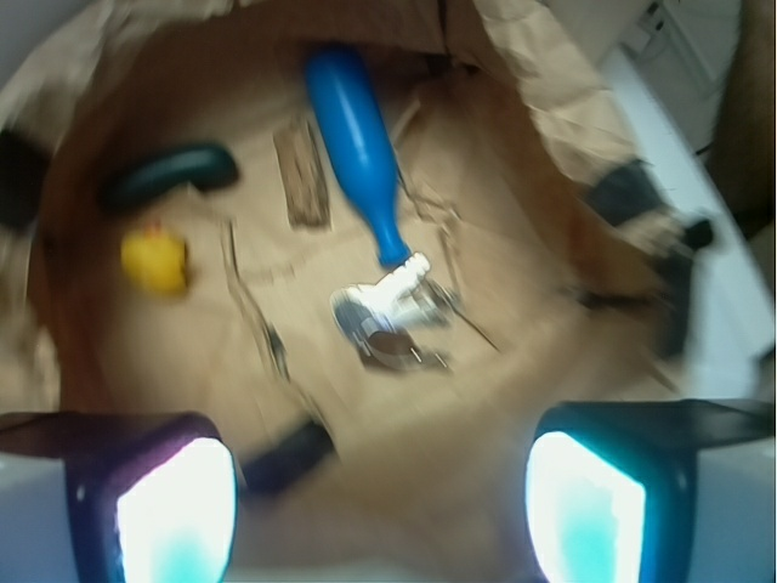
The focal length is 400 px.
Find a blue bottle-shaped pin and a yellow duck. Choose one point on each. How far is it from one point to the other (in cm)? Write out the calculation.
Blue bottle-shaped pin: pixel (344, 100), depth ≈ 20.3 cm
Yellow duck: pixel (152, 252), depth ≈ 19.6 cm
Offset in the image plane ≈ 12.4 cm
Depth offset = 20.3 − 19.6 = 0.7 cm
Total distance = √(offset in the image plane² + depth offset²) = √(12.4² + 0.7²) = 12.4 cm
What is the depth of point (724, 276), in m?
0.22
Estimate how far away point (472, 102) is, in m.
0.23
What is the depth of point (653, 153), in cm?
23.1
